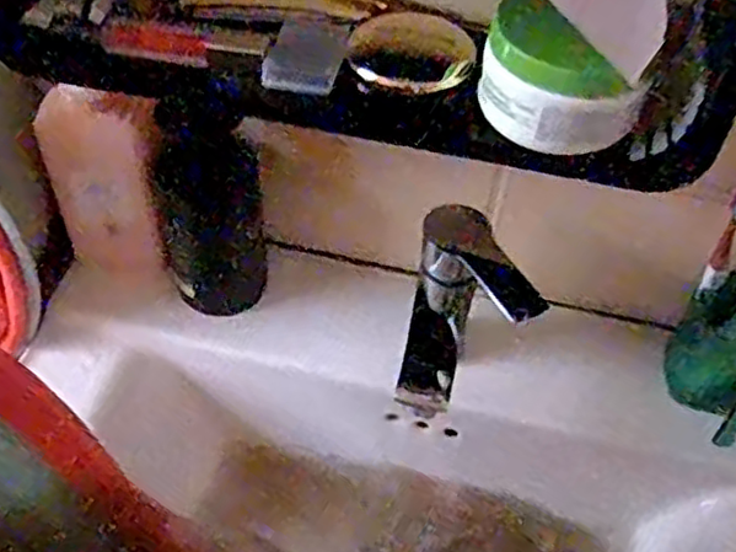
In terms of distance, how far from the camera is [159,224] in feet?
2.27

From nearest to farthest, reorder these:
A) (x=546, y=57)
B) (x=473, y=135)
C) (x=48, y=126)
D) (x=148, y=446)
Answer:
1. (x=546, y=57)
2. (x=473, y=135)
3. (x=48, y=126)
4. (x=148, y=446)

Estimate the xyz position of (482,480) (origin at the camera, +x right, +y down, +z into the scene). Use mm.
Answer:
(100, 181, 720)

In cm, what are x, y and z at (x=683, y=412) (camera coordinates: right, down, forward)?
(25.7, 11.1, 67.5)

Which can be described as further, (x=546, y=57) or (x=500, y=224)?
(x=500, y=224)

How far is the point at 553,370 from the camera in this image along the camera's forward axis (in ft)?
2.30

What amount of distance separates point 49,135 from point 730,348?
0.57m

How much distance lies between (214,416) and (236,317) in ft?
0.30

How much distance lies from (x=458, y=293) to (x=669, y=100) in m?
0.22

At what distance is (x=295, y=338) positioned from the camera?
716 millimetres

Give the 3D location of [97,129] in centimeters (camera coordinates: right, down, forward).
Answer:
(-22.1, -11.9, 64.0)

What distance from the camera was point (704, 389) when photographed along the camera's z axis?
2.173ft

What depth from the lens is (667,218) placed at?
0.65m

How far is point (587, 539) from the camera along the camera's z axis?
2.293 ft

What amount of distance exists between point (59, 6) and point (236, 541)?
1.509 feet

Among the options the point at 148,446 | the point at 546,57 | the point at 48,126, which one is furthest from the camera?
the point at 148,446

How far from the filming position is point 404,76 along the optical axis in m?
0.49

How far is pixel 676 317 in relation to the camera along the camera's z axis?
0.66 m

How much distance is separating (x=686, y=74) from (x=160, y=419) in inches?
19.82

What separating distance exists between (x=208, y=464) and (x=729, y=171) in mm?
490

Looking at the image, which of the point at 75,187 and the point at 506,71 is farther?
the point at 75,187

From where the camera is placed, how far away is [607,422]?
69.6 cm

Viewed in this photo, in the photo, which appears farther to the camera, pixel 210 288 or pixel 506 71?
pixel 210 288
